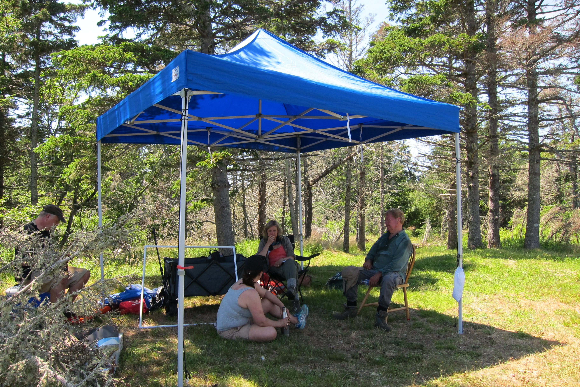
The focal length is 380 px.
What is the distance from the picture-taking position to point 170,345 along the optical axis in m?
3.32

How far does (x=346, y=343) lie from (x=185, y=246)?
6.48ft

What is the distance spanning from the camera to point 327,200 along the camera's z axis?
2150cm

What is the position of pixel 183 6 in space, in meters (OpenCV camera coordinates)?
(-1.87, -3.27, 6.66)

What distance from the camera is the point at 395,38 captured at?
8648mm

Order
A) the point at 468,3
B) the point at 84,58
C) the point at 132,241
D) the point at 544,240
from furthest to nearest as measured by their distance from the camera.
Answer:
the point at 544,240, the point at 468,3, the point at 84,58, the point at 132,241

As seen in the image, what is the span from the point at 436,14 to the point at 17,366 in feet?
31.2

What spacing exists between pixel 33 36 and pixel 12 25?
1276 millimetres

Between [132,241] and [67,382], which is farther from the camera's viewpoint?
[132,241]

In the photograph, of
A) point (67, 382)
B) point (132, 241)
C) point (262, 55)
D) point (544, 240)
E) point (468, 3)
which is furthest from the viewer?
point (544, 240)

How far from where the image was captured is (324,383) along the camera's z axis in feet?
8.67

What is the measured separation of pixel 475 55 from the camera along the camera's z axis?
9.05 meters

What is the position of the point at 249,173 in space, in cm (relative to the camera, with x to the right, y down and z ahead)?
(-153, -75, 1445)

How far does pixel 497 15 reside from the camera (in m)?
9.73

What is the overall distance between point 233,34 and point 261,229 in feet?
23.6

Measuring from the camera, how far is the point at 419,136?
4539mm

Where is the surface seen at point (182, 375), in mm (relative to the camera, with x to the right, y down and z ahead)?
(-702, 1188, 2486)

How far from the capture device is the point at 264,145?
6.11 m

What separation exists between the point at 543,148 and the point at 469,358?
389 inches

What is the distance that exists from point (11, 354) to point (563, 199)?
1884 cm

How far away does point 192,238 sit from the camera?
13945 mm

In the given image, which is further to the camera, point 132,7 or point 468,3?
point 468,3

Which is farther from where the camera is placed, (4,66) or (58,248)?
(4,66)
